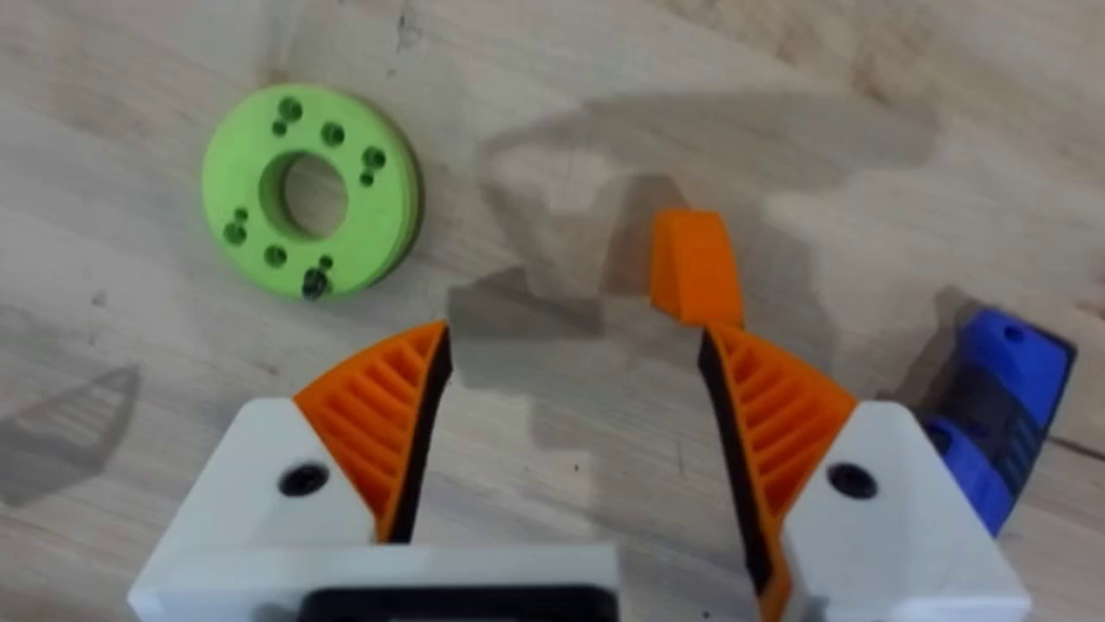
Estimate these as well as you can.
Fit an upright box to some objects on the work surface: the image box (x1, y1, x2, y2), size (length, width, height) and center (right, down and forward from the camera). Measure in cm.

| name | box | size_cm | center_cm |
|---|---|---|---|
| green plastic ring | [202, 85, 421, 299] | [8.8, 8.4, 2.2] | [-10.1, -5.1, 27.3] |
| blue plastic tool | [927, 309, 1076, 536] | [8.8, 4.1, 3.7] | [18.8, 4.4, 27.9] |

